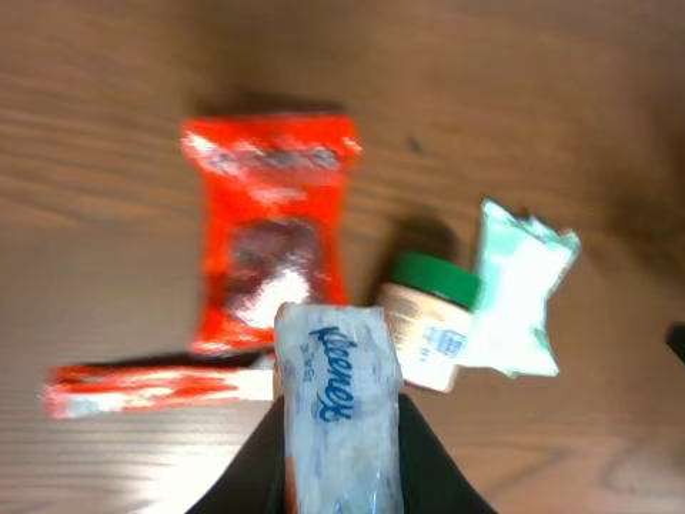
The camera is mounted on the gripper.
**Report the point-to-point distance between the spot at pixel (13, 409) and the spot at pixel (637, 176). In mm, please.**
540 mm

**Is the spot at pixel (13, 409) in front of the spot at pixel (637, 176), as seen from the camera?**
yes

**Can you tell how far the spot at pixel (57, 153) is from the camera, in mm?**
294 mm

**The spot at pixel (628, 299) is how far from the camera, in mm?**
440 mm

**In this picture, how far from the camera is the spot at pixel (497, 40), in mm?**
389 mm

**I'd like the distance from the camera to the spot at pixel (577, 104). In mm, please.**
416 mm

**the depth at the spot at pixel (92, 457), in mm?**
304 mm

